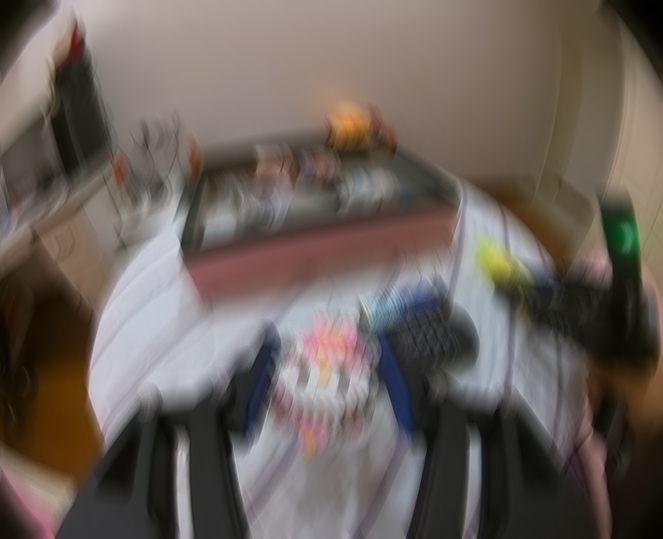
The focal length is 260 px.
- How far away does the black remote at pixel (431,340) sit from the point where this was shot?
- Around 16.9 cm
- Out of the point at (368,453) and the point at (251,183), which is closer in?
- The point at (368,453)
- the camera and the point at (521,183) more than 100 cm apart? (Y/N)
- Y
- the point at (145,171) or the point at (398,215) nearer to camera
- The point at (398,215)
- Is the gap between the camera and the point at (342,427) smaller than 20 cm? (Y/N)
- Y
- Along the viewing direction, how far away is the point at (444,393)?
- Around 6.9 cm
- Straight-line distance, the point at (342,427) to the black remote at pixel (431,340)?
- Around 11.2 cm
